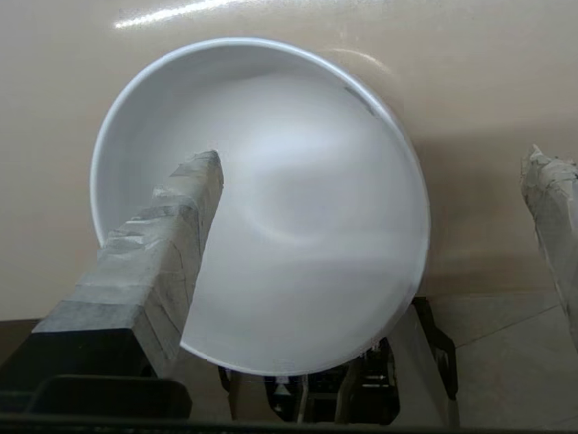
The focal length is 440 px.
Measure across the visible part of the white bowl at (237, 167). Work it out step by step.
Physical span ~ 11.5 cm
Opposite edges: (155, 62), (374, 341)
Apparent span = sqrt((374 - 155)**2 + (341 - 62)**2) = 355 px
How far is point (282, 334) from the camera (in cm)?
17.0
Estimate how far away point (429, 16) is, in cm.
16.9
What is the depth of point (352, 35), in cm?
17.6
